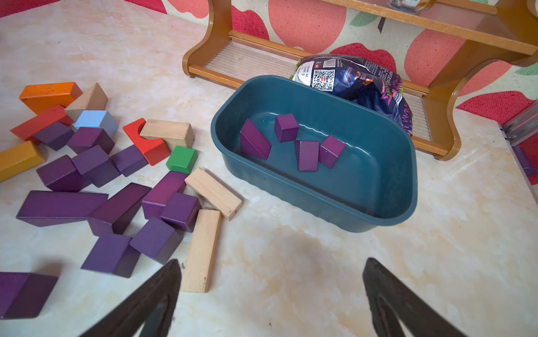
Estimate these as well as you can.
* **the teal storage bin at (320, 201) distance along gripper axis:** 9.0 cm
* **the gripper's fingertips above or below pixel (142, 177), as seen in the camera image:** below
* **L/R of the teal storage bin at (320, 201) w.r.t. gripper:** right
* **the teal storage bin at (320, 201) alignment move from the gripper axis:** right by 4.8 cm / down by 2.9 cm
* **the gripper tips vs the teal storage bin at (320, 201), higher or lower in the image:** lower
